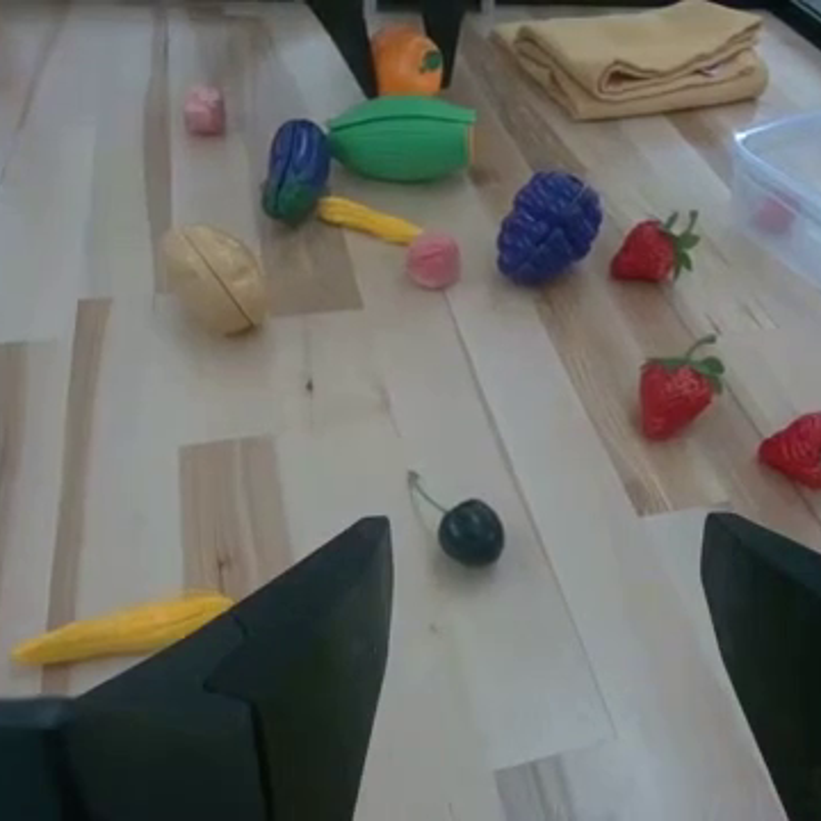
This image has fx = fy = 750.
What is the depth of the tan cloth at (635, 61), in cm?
60.7
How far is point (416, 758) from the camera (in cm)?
23.5
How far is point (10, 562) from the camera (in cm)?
26.2
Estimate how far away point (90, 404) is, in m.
0.314
